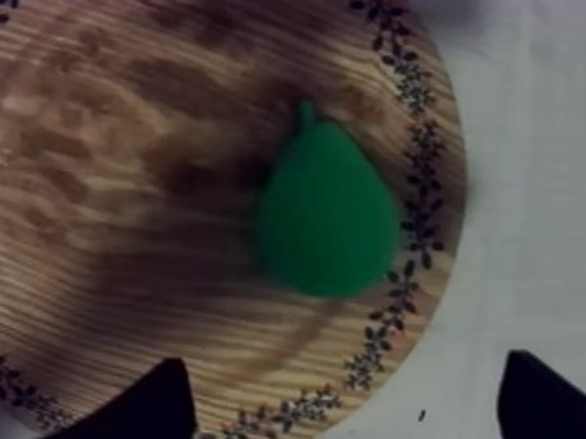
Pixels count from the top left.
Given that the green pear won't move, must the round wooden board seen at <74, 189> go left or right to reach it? right
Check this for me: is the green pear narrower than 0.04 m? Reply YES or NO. NO
